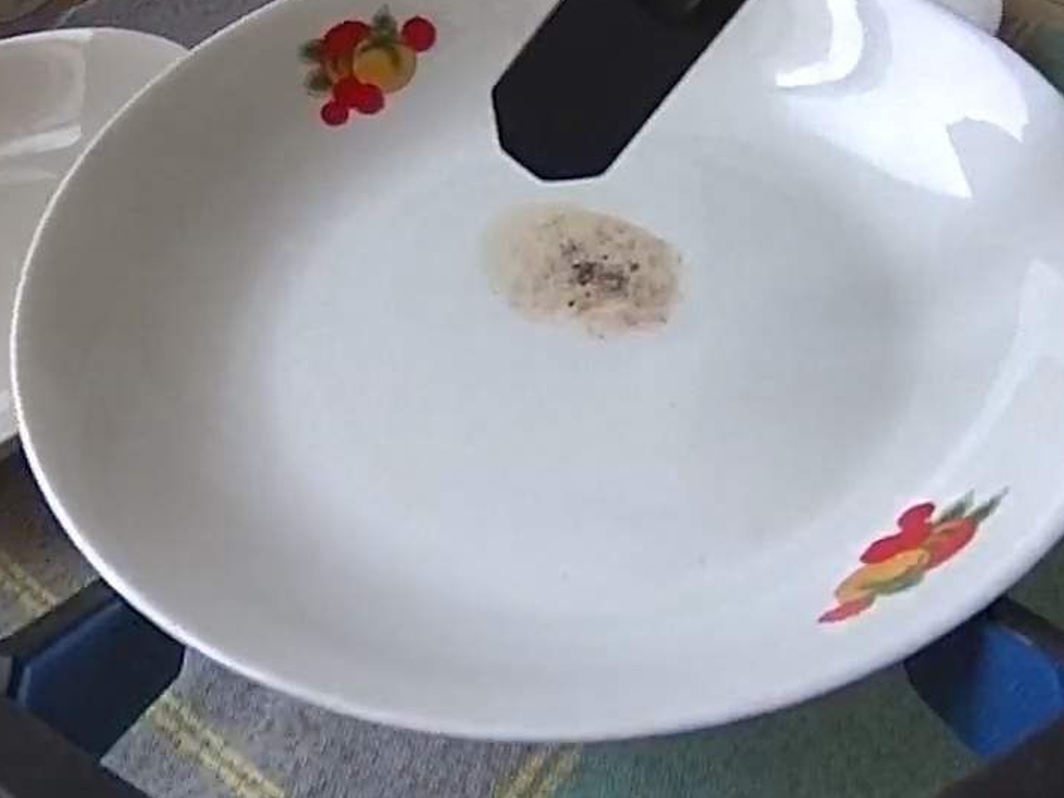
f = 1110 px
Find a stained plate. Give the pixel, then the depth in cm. 561,434, 16 cm
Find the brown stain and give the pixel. 583,277
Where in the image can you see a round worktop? There isn't a round worktop in this view.
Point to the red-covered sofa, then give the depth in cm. This image doesn't seem to have a red-covered sofa in it.
